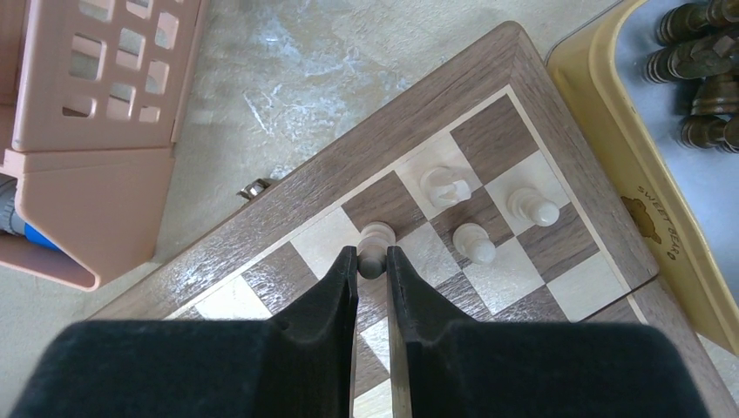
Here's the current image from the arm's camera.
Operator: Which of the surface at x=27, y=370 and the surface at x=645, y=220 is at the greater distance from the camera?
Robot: The surface at x=27, y=370
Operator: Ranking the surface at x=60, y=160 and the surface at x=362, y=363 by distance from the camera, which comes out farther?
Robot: The surface at x=362, y=363
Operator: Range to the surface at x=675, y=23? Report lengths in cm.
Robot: Around 17.6 cm
